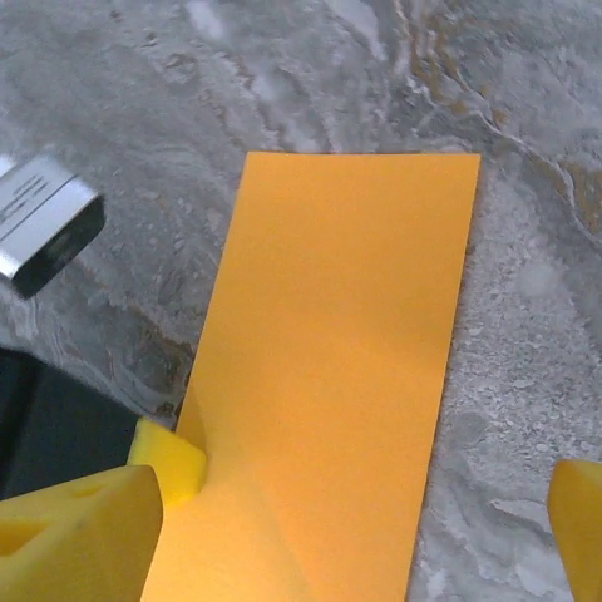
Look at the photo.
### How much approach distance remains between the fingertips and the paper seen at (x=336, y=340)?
0.093 m

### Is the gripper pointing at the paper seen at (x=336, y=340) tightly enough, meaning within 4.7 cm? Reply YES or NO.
YES

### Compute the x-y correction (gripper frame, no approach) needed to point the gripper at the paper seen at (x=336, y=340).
0.006 m left and 0.021 m down

